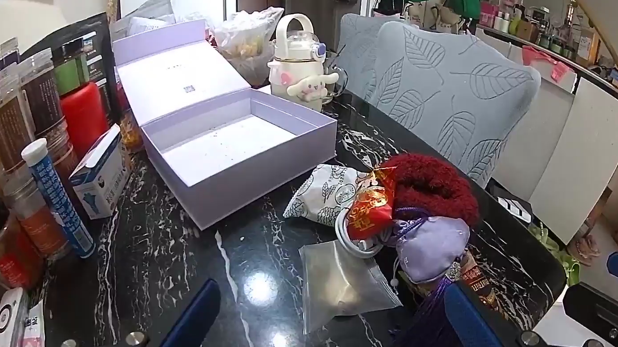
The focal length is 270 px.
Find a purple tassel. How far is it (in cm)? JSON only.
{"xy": [428, 338], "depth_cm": 17.3}
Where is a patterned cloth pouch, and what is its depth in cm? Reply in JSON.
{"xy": [327, 191], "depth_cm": 27.8}
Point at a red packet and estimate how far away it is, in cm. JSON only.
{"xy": [371, 209], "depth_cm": 21.6}
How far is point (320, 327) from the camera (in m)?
0.206
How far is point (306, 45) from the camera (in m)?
0.399
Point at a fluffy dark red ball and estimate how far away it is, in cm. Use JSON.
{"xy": [428, 183], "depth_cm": 24.7}
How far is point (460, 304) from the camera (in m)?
0.094
